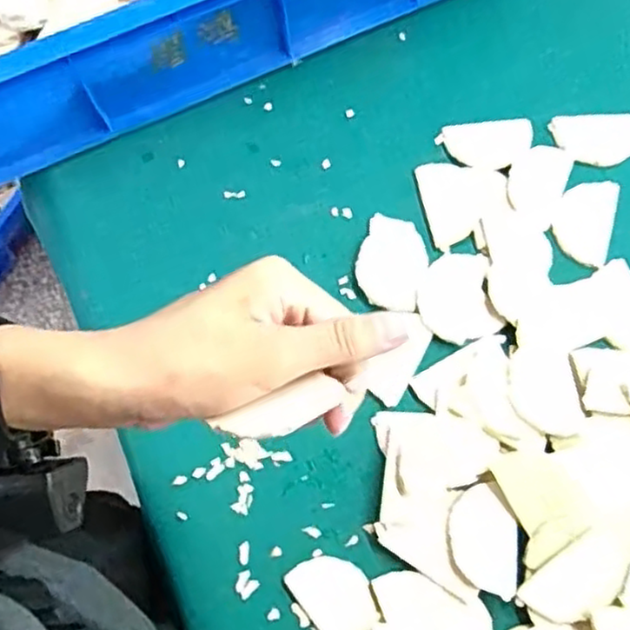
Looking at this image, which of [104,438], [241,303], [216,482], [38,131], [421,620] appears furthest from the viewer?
[104,438]

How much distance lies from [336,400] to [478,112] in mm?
383

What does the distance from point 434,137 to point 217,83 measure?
0.614ft

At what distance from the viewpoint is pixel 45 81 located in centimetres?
49.3

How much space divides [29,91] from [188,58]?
0.427 ft

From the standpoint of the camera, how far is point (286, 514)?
1.571ft

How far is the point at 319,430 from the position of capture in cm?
49.3

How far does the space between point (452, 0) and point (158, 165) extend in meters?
0.290

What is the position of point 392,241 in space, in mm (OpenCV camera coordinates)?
(59, -56, 531)

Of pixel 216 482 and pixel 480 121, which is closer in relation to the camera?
pixel 216 482

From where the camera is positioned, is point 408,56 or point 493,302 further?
point 408,56

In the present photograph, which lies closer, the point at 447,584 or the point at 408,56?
the point at 447,584

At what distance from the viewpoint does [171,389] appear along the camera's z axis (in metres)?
0.259

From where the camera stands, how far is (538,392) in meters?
0.473

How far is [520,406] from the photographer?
467 millimetres

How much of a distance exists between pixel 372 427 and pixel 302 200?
0.619 feet

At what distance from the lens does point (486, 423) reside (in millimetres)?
469

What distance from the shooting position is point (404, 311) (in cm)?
51.4

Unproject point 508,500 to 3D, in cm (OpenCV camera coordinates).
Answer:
(12.8, 12.2, 45.9)

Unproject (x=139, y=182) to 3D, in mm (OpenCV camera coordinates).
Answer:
(-145, -109, 575)

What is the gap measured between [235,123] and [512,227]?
0.241 metres

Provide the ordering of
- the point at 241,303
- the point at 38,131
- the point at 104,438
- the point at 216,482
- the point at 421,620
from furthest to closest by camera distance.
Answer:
the point at 104,438 > the point at 38,131 > the point at 216,482 > the point at 421,620 > the point at 241,303

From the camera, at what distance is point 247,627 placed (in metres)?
0.454
